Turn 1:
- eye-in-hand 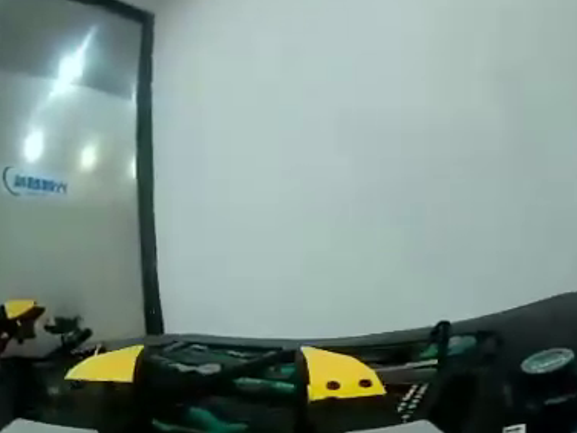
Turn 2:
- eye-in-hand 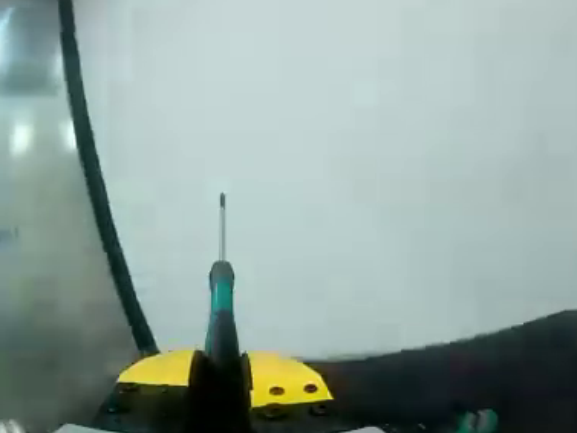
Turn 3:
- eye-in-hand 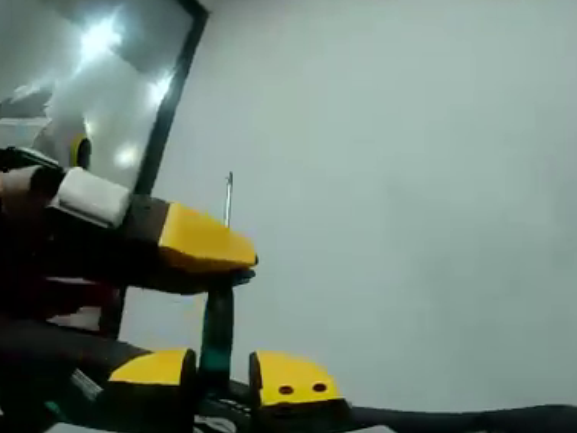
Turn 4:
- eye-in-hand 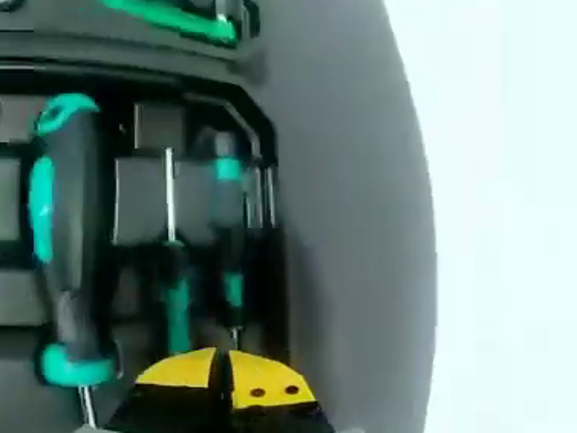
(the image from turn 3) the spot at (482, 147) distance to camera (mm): 605
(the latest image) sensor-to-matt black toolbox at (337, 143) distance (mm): 210
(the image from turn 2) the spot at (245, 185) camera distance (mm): 728
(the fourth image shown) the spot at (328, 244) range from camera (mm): 193
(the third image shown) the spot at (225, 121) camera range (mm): 1007
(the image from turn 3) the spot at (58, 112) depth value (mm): 148
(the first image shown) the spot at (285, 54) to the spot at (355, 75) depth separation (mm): 133
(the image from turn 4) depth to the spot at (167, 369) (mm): 85
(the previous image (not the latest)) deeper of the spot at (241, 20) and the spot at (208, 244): spot at (241, 20)
